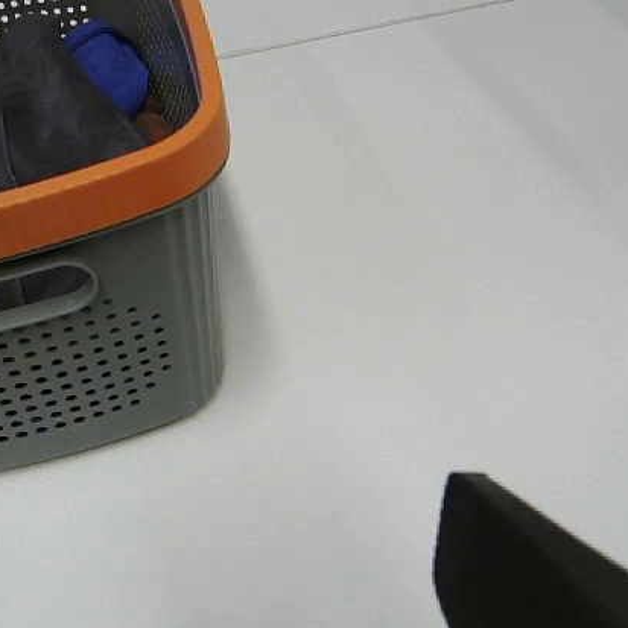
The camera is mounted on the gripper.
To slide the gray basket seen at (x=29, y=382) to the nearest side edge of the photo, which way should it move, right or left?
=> left
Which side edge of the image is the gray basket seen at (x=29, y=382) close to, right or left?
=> left
